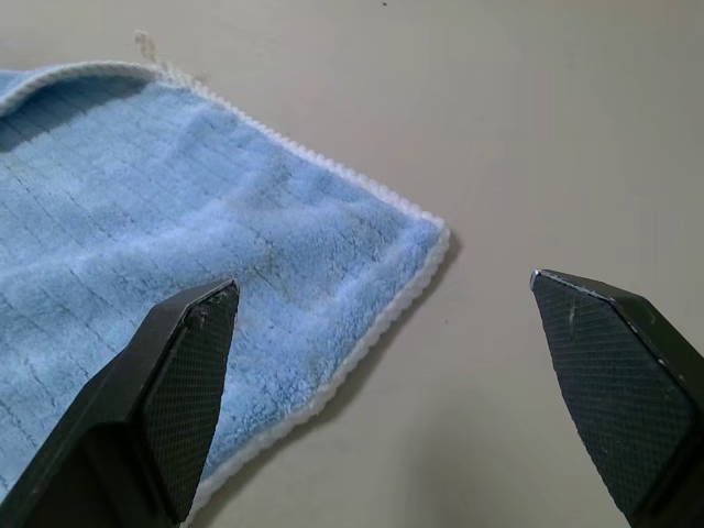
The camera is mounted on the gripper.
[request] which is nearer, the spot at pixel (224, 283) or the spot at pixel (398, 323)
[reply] The spot at pixel (224, 283)
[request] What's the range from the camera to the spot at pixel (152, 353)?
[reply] 6.5 centimeters
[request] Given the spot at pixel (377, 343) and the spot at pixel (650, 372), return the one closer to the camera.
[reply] The spot at pixel (650, 372)
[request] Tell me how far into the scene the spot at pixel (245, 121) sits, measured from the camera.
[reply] 25.2 centimeters
